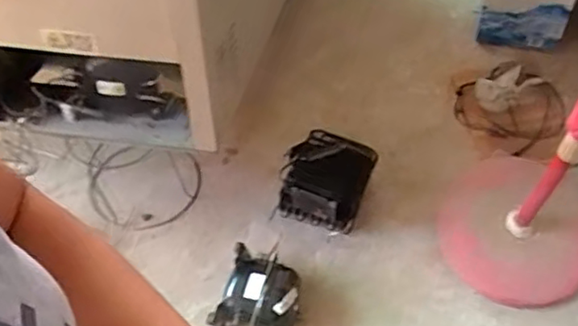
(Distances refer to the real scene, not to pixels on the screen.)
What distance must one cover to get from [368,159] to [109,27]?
62.7 cm

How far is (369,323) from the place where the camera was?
1425mm

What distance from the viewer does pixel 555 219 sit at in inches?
59.52

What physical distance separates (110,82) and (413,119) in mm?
805

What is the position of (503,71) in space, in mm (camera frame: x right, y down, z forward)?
(560, -238, 1571)

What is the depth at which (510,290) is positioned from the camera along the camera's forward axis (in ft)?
4.593

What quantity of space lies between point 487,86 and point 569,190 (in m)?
0.348

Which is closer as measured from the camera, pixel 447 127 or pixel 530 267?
pixel 530 267

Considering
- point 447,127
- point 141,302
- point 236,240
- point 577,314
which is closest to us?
point 141,302

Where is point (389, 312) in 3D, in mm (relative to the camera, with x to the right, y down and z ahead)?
(239, 350, 1431)

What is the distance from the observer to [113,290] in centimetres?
40.6

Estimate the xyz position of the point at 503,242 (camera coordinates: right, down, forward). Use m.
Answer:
(0.527, 0.194, 1.470)

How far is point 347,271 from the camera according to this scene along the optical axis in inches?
58.83

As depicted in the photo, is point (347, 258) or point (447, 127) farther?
point (447, 127)

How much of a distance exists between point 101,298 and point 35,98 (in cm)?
111.1

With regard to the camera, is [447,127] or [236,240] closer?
[236,240]

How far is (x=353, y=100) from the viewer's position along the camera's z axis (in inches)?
71.85

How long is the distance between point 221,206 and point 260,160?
0.167 metres

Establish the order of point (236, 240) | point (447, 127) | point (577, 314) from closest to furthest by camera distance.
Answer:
point (577, 314) → point (236, 240) → point (447, 127)

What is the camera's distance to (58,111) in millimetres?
1410

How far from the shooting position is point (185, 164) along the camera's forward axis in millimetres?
1649

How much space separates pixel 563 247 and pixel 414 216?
37.5 centimetres

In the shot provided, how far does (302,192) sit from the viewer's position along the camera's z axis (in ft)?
4.869
